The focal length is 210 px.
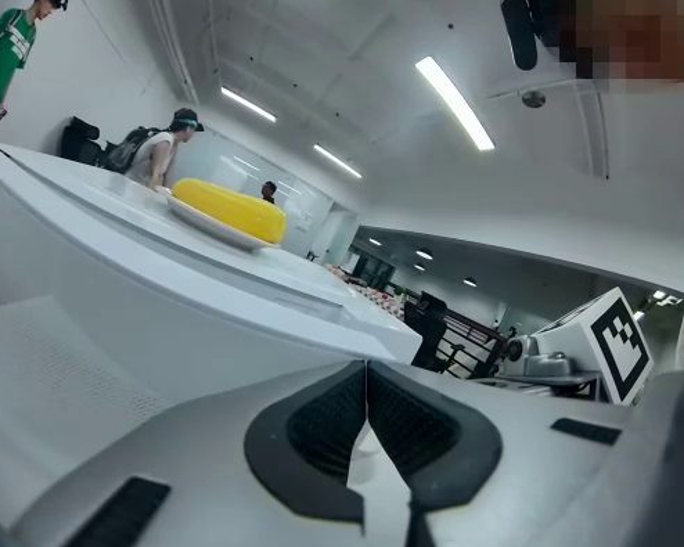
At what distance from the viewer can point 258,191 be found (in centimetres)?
456.2

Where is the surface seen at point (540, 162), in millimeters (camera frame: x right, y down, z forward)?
(2978, -1670, 2108)

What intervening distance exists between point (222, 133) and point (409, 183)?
4.543 metres

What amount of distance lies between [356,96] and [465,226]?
304.0cm

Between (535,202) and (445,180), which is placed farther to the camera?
(445,180)

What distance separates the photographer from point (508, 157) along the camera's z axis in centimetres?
244.4

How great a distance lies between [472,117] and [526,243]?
1874 mm

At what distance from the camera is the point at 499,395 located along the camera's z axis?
2.35 inches

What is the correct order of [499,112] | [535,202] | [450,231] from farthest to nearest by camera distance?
[450,231], [535,202], [499,112]

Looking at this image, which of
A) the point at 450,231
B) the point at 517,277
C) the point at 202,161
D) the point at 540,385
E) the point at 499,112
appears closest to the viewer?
the point at 540,385

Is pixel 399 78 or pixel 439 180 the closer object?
pixel 399 78

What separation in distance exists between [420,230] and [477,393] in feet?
14.047

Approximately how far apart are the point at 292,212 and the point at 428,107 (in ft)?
11.971

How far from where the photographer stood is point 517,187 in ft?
7.972

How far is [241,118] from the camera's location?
4.026 m

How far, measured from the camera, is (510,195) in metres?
2.527

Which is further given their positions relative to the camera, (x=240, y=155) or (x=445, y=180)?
(x=240, y=155)

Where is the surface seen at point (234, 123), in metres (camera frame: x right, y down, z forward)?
(-2.594, -3.432, 4.014)

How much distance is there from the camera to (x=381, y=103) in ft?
9.625

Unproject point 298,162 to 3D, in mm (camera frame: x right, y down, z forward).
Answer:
(-1096, -2658, 4669)

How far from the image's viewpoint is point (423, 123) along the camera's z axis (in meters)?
2.939

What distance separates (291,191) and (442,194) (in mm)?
3429

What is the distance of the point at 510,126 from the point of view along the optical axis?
194.2 cm
